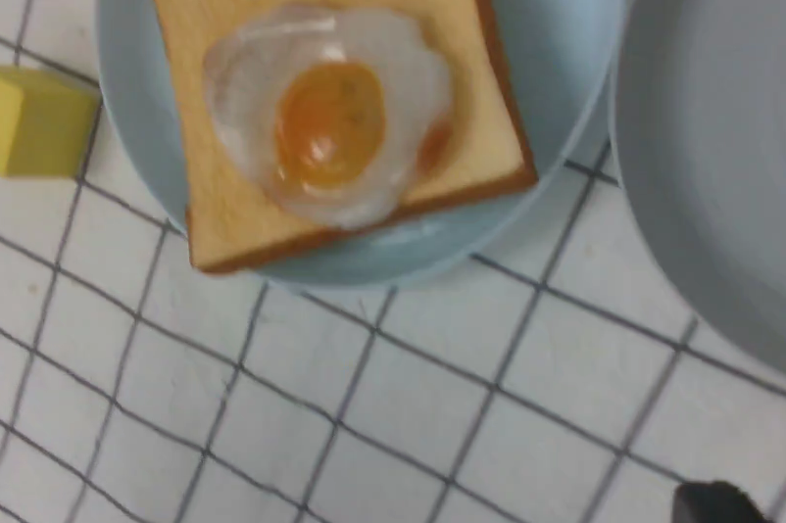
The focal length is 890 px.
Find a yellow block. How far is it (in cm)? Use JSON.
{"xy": [23, 115], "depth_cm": 32.3}
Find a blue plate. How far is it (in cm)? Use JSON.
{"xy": [558, 2], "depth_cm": 26.4}
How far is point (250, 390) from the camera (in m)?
0.34
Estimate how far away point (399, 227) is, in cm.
29.6
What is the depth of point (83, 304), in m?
0.37
